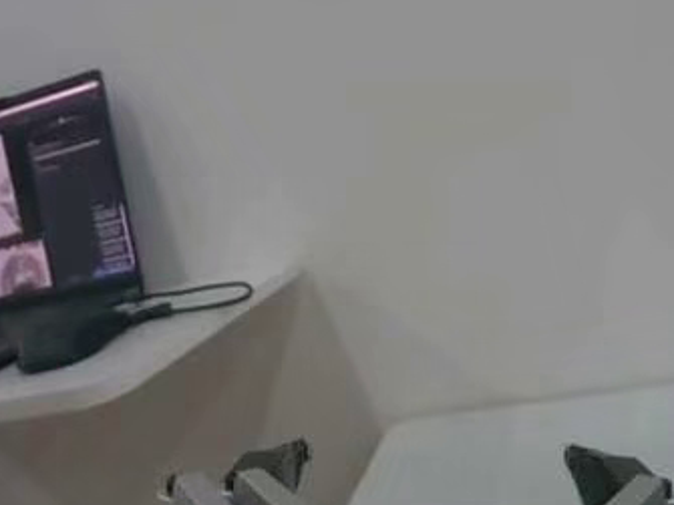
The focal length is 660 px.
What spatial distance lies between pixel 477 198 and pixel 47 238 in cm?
51.4

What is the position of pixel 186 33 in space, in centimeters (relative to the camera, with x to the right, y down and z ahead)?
(-16.4, -24.2, 77.5)

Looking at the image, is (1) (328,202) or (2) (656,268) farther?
(1) (328,202)

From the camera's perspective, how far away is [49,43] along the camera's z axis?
0.838 metres

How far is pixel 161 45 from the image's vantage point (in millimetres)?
787

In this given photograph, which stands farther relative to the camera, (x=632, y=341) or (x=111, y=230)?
(x=111, y=230)

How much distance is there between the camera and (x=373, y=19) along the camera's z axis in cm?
69.8

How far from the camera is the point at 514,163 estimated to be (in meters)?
0.669

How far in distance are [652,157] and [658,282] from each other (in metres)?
0.124

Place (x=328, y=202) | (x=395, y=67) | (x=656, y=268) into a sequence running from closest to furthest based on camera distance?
(x=656, y=268)
(x=395, y=67)
(x=328, y=202)

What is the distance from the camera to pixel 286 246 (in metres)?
0.772

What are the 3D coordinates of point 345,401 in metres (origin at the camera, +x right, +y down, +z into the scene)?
(0.011, 0.176, 0.777)

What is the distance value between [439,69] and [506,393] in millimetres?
351

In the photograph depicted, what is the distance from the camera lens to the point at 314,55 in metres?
0.726

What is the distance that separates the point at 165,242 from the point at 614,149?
0.523 m

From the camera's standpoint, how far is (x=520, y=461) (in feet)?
1.911

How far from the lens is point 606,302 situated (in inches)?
25.82

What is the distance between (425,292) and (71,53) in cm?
50.4

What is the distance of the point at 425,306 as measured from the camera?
725 mm

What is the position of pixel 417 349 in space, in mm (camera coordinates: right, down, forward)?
(92, 109, 736)

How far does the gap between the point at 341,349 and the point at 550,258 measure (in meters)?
0.260

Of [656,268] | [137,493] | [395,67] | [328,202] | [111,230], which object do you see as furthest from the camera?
[137,493]
